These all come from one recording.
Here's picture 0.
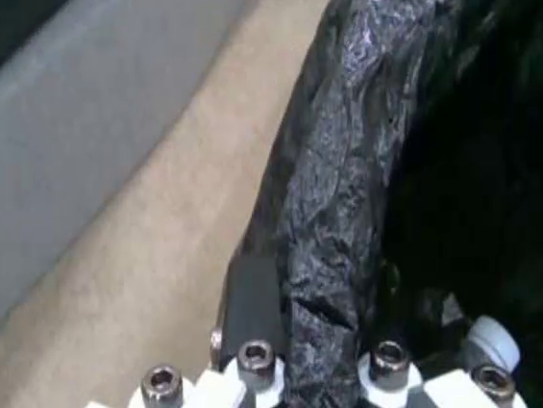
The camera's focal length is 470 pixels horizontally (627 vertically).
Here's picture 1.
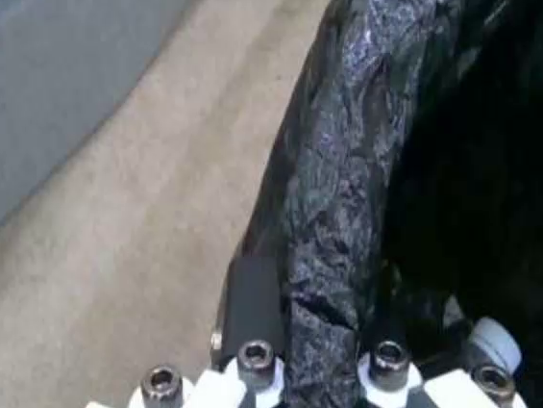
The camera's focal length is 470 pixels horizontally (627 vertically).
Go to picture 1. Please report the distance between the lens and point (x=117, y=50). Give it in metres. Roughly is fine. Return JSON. {"value_m": 0.66}
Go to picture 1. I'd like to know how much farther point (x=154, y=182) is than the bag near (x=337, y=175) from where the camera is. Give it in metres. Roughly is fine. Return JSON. {"value_m": 0.50}
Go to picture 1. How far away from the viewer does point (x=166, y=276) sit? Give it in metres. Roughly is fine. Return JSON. {"value_m": 0.54}
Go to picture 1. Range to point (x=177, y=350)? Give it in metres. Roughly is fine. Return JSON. {"value_m": 0.49}
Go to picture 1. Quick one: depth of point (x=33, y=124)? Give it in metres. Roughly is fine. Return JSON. {"value_m": 0.56}
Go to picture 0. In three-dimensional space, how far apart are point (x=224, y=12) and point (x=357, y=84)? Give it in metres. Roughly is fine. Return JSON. {"value_m": 0.68}
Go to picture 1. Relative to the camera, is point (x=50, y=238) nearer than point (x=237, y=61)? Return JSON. {"value": true}
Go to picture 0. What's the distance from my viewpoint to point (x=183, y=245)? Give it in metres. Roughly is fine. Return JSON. {"value_m": 0.56}
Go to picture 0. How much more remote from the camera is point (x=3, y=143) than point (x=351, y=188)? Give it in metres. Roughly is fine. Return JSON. {"value_m": 0.33}
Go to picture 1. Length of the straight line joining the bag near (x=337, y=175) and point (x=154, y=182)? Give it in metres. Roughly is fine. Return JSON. {"value_m": 0.53}
